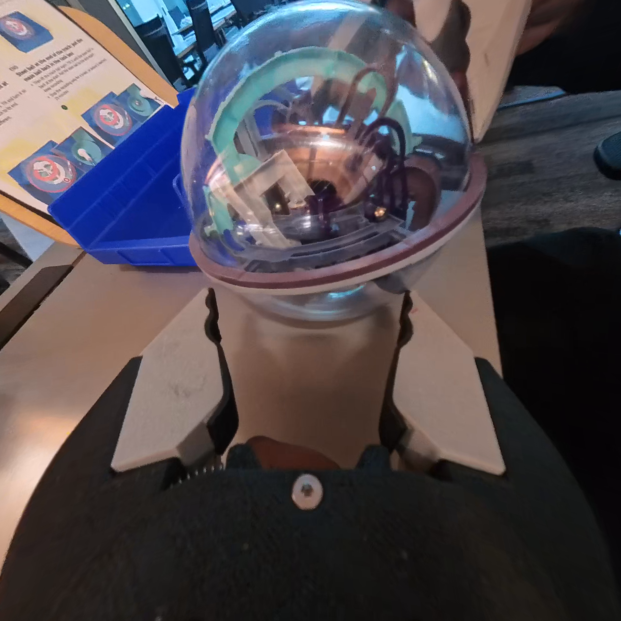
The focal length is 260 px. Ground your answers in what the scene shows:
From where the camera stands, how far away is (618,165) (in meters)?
0.27

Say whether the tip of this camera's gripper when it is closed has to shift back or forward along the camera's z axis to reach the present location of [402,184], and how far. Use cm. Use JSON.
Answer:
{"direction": "back", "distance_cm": 5.8}

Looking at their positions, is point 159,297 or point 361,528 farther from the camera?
point 159,297

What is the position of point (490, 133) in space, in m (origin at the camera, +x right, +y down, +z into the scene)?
(0.998, -0.982, 1.447)

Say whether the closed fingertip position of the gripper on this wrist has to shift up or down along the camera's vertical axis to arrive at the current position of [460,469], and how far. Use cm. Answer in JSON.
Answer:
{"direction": "down", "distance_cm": 5.0}

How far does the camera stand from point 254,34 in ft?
0.35

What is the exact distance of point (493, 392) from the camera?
0.07 m

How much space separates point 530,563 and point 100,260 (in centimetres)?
43.3

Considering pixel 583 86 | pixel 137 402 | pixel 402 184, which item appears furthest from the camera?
pixel 583 86

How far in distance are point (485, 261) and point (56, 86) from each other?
0.57m

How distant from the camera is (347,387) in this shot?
0.17 m

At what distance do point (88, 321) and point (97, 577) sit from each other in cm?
38.1

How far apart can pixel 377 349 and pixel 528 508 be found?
13.0 centimetres

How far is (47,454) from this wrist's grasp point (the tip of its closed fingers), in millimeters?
281

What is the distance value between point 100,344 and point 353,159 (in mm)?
335

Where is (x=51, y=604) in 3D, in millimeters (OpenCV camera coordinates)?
(-40, 46, 41)

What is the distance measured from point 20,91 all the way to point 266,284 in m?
0.50

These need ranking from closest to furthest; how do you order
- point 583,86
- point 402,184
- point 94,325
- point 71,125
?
point 402,184, point 583,86, point 94,325, point 71,125

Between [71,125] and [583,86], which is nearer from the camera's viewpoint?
[583,86]

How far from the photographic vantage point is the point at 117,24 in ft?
2.36

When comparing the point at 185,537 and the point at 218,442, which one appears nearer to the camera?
the point at 185,537

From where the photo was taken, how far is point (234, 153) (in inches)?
3.80

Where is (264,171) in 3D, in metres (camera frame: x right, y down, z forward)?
(-0.016, -0.050, 0.093)

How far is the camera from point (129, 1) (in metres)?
4.56

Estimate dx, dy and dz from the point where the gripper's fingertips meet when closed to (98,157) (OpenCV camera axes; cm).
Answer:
(-29.9, -20.0, 21.4)

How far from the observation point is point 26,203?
0.31m

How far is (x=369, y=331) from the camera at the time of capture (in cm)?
19.1
